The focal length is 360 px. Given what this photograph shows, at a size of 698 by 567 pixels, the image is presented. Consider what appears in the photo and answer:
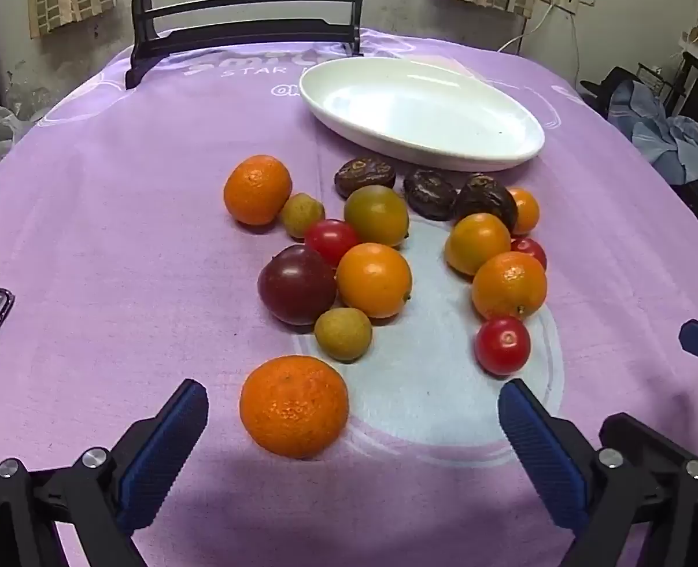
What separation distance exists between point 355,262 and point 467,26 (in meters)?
1.211

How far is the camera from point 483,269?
179 millimetres

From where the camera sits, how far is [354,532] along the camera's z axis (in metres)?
0.121

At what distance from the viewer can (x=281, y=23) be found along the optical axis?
434 mm

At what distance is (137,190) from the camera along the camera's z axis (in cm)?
23.9

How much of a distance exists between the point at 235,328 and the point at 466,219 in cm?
14.3

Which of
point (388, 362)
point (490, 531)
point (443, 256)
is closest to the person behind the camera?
point (490, 531)

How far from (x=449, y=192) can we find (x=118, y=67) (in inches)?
23.02

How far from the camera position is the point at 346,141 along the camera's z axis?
0.974 feet

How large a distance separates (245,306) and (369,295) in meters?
0.068

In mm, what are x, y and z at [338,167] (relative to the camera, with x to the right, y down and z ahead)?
(-8, -92, 271)

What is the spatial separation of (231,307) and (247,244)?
0.047 meters

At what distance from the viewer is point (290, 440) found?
4.71 inches

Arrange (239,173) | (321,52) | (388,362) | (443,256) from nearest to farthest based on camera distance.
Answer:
1. (388,362)
2. (239,173)
3. (443,256)
4. (321,52)

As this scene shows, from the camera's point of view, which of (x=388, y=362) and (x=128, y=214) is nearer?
(x=388, y=362)

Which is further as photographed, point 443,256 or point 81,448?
point 443,256

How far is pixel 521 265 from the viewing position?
0.171 metres

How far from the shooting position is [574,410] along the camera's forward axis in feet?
0.521

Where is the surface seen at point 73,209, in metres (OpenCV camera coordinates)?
(-0.225, -0.061, 0.222)

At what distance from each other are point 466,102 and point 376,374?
36.3cm

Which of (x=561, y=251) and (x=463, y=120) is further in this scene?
(x=463, y=120)

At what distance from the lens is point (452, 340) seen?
0.183 meters

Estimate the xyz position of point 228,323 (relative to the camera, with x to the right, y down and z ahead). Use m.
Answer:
(-0.063, 0.021, 0.178)
